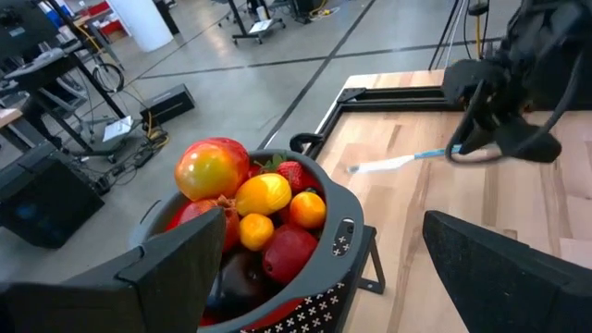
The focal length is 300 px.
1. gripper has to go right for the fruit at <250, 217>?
no
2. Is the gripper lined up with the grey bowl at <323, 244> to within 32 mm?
no
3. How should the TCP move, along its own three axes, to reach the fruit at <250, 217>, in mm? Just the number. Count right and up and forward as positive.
[-51, -69, 127]
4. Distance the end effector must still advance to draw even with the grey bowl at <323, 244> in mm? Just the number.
96
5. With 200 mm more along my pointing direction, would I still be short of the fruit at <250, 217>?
no
